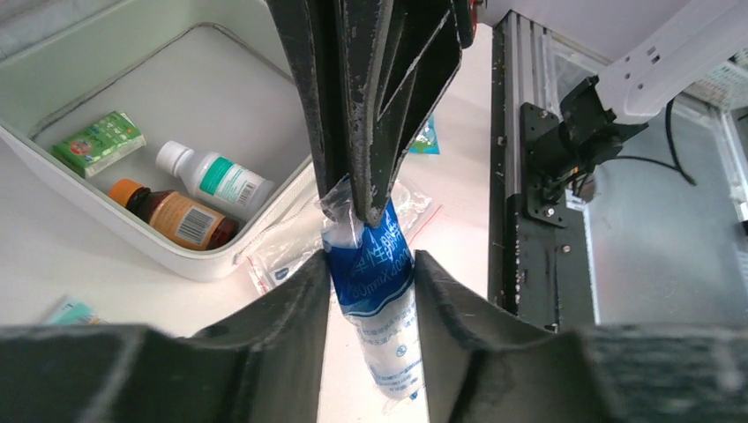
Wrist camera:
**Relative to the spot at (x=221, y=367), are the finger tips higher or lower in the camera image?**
The finger tips are higher in the camera image.

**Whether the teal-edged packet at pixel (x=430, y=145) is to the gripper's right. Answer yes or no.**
Yes.

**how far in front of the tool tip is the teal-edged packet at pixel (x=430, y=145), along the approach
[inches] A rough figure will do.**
About 11in along the axis.

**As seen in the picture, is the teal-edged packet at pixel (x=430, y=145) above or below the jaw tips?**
In the picture, the teal-edged packet at pixel (x=430, y=145) is above the jaw tips.

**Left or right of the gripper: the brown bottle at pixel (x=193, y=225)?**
Left, that's it.

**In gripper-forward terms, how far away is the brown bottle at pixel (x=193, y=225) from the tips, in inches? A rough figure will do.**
Around 4in to go.

